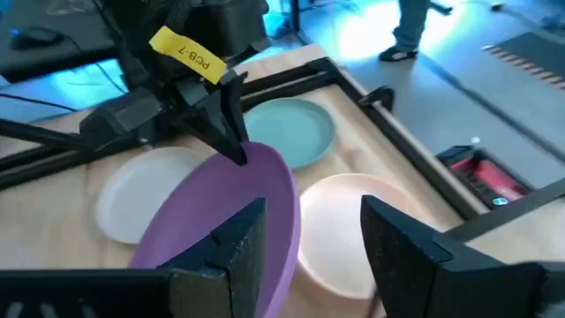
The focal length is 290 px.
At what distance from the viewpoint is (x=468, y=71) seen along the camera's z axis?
80.01 inches

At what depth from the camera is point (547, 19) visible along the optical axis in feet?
7.77

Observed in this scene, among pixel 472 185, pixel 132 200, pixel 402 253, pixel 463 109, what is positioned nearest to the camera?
pixel 402 253

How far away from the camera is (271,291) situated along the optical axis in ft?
0.53

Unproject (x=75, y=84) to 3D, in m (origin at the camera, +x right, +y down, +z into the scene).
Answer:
(-0.558, -0.199, 0.743)

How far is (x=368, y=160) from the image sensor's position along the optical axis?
498 mm

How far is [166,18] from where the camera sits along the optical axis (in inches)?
7.66

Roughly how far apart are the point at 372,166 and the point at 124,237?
0.41 meters

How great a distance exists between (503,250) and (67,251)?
0.56 meters

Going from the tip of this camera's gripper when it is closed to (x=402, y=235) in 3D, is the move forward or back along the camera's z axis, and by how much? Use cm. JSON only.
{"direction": "back", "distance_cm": 3.5}

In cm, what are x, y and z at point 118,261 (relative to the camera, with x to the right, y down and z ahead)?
(-24.7, 14.6, 41.3)

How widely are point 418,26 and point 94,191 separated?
7.251 ft

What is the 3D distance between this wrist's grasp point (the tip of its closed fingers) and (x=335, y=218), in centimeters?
33.2

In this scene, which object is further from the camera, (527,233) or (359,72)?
(359,72)

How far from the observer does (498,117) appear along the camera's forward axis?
1.72 meters

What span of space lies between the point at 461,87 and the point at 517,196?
125.5cm

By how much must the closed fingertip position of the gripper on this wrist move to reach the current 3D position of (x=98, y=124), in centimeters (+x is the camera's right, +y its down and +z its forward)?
(-12.4, -4.0, 6.1)

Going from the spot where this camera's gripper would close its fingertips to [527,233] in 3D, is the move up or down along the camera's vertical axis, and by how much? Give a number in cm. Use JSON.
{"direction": "down", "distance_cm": 4.8}

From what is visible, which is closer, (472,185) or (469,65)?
(472,185)

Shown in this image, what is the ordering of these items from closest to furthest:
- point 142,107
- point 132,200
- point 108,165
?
point 142,107 → point 132,200 → point 108,165

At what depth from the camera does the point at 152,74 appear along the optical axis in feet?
0.71

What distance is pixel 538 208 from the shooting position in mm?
254

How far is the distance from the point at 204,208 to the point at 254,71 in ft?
1.63

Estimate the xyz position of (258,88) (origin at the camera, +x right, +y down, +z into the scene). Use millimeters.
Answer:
(-67, -159, 637)

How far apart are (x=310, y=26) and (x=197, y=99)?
2.74m

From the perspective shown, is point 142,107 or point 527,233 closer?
point 142,107

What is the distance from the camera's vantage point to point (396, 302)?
7.8 cm
